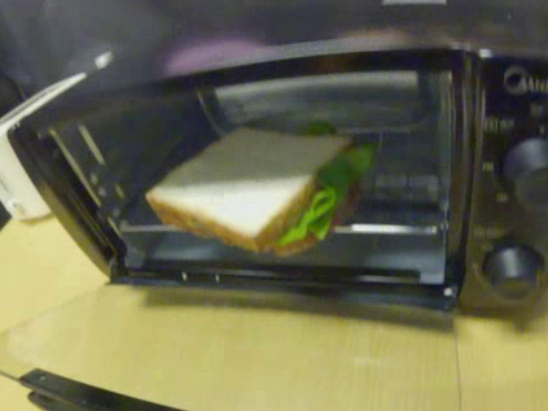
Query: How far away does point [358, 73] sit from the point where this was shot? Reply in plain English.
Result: Point [358, 73] lies at roughly 17.3 cm from the camera.
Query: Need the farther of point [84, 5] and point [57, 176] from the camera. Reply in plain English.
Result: Checking point [84, 5] against point [57, 176], the farther from the camera turns out to be point [84, 5].
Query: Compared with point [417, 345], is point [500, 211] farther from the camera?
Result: no
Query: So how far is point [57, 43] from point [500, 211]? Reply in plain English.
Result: As the crow flies, point [57, 43] to point [500, 211] is 87.5 cm.
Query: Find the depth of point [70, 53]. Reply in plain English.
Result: Relative to the camera, point [70, 53] sits at a depth of 75.3 cm.
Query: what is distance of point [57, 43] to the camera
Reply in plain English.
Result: The distance from the camera to point [57, 43] comes out to 73.6 cm.
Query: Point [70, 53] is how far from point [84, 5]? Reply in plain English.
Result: As the crow flies, point [84, 5] to point [70, 53] is 12.7 cm.
